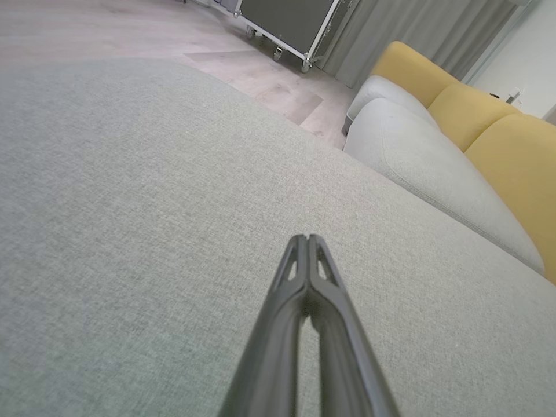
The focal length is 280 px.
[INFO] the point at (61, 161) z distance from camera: 19 cm
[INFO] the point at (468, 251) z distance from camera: 35 cm
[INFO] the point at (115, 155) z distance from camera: 21 cm
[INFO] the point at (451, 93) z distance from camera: 214 cm
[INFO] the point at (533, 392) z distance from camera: 20 cm
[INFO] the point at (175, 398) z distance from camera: 12 cm
